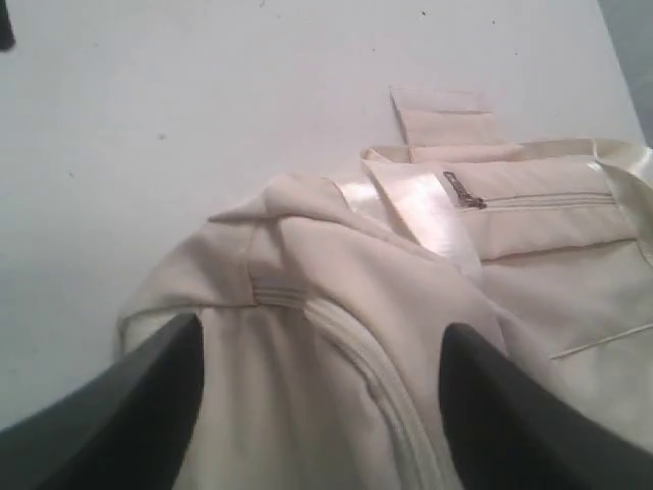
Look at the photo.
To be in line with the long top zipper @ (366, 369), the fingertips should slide 1.4 centimeters to the right.
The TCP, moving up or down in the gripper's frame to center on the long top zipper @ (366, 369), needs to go 2.9 centimeters down.
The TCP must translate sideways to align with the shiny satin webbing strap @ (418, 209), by 5.1 centimeters to the right.
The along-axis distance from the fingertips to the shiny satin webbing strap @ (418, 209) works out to 14.8 centimeters.
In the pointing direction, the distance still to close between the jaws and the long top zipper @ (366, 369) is 3.4 centimeters.
